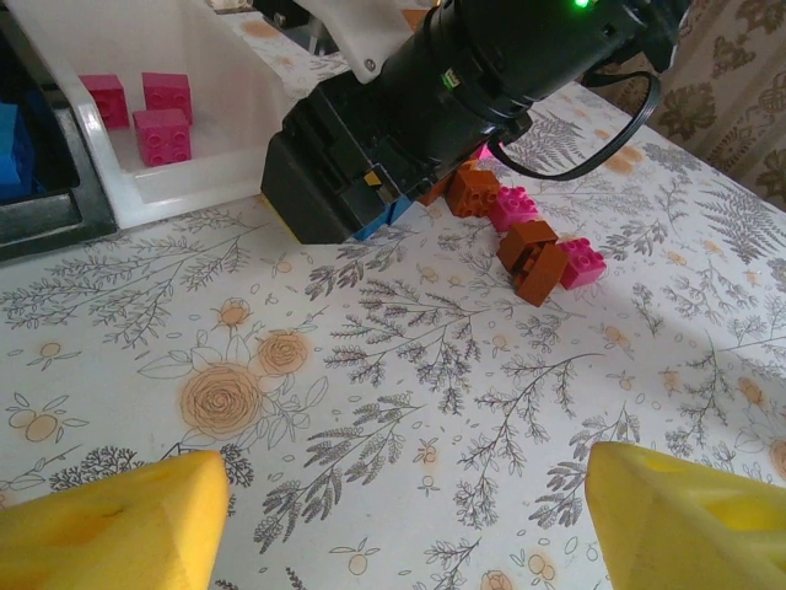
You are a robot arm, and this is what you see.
right or left: gripper position relative to the pink lego at 105,86 in the photo?
right
Would the gripper be moving toward the white bin at 124,37 if it shifted to the right?
no
In this photo, is the pink brick at 162,129 on the left or the right side of the gripper?
left
If we drive the gripper forward 370 mm, do the fingertips stop short of the point where they'd be even with the pink lego at 105,86?
no
